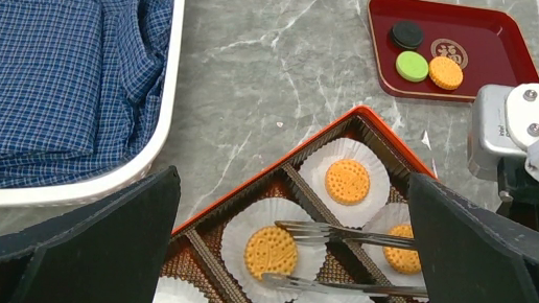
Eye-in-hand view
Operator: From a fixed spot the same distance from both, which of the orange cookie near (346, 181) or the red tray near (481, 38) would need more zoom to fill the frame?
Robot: the orange cookie
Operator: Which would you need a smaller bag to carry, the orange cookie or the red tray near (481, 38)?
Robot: the orange cookie
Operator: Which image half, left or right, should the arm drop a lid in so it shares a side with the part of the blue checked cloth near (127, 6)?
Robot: left
